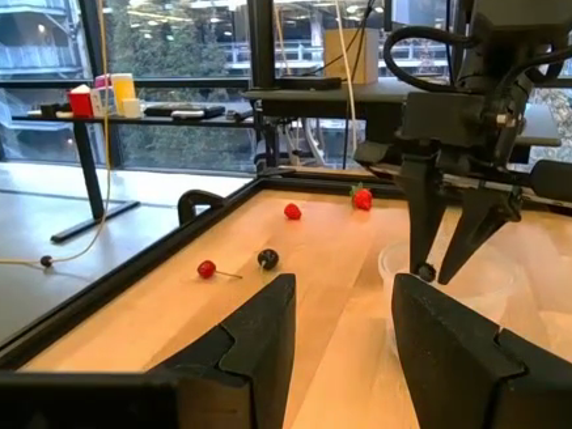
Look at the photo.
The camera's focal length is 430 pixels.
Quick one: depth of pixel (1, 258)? 214.2 centimetres
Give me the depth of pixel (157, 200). 292.2 centimetres
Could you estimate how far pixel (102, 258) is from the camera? 214.7 centimetres
